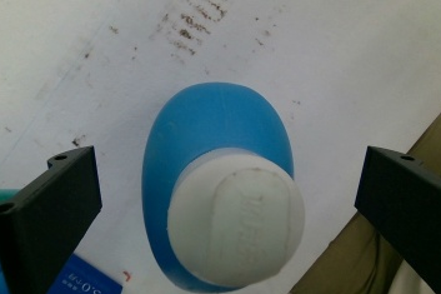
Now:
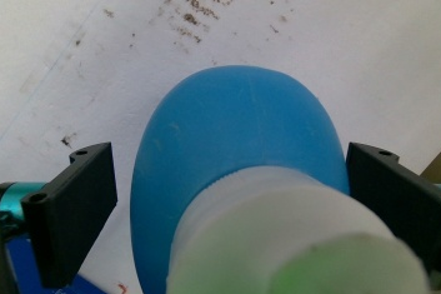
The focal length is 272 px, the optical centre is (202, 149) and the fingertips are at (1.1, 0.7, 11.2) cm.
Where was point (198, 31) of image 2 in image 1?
[192, 45]
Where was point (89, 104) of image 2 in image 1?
[96, 109]
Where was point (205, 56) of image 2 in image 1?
[199, 67]
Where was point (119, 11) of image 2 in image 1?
[122, 28]
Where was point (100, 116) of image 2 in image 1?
[106, 120]
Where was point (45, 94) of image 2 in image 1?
[58, 101]
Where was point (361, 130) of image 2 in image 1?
[339, 130]
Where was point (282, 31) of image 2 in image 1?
[267, 44]
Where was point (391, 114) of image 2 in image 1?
[366, 115]
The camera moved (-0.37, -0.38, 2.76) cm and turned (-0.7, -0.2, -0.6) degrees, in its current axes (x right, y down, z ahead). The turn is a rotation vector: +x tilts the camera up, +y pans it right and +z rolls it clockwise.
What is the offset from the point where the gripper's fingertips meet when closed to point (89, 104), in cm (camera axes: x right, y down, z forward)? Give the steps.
Match in image 1: (96, 109)
Lens distortion: small
With the camera's turn undone = (96, 109) rotated by (0.7, 0.2, 0.6) degrees = (97, 105)
Shift in x = 97 - 89 = 8 px, too small to triangulate
Depth ≈ 21.0 cm
Right of the camera = (x - centre x) × depth / focal length = (89 - 202) × 21.0 / 272 = -8.7 cm
Down from the camera = (y - centre y) × depth / focal length = (104 - 149) × 21.0 / 272 = -3.5 cm
Offset = (right, down, depth) - fingertips = (-8.7, -3.5, 21.0) - (1.1, 0.7, 11.2) = (-9.8, -4.2, 9.8) cm
Would closing now pinch that exact spot? no
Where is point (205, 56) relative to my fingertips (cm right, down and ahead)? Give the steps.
Match in image 1: (199, 67)
Lens distortion: small
With the camera's turn undone = (199, 67) rotated by (0.7, 0.2, 0.6) degrees = (201, 63)
Shift in y = 63 - 56 = 7 px, too small to triangulate
Depth ≈ 21.0 cm
Right of the camera = (x - centre x) × depth / focal length = (205 - 202) × 21.0 / 272 = 0.2 cm
Down from the camera = (y - centre y) × depth / focal length = (56 - 149) × 21.0 / 272 = -7.2 cm
Offset = (right, down, depth) - fingertips = (0.2, -7.2, 21.0) - (1.1, 0.7, 11.2) = (-0.9, -7.9, 9.8) cm
Would closing now pinch that exact spot? no
